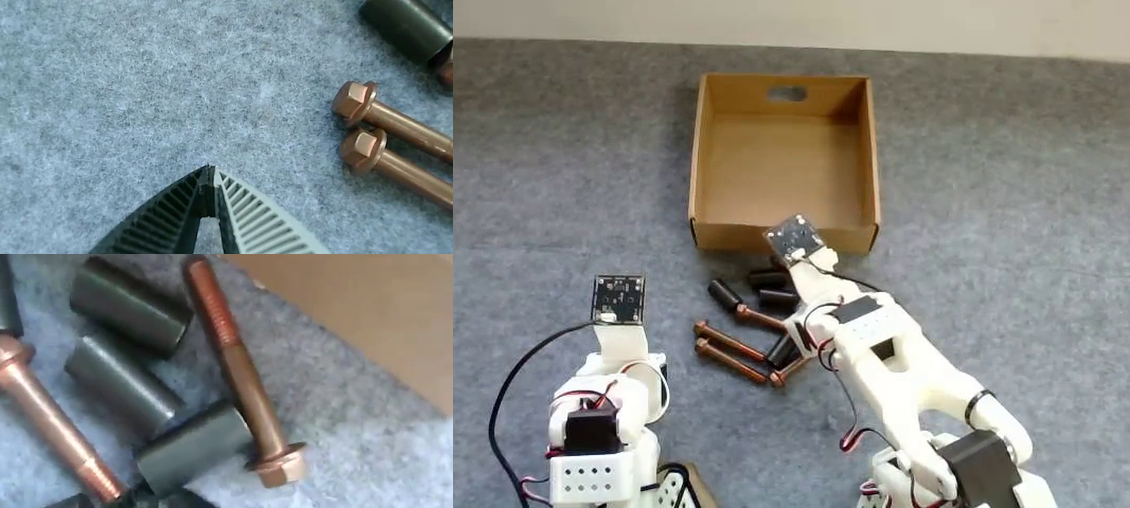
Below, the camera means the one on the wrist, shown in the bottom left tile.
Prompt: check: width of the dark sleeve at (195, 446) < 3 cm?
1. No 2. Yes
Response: 2

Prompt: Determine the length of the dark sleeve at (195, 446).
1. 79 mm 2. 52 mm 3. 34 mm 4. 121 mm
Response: 3

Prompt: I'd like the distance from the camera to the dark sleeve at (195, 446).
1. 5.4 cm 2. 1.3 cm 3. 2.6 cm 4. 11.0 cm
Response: 4

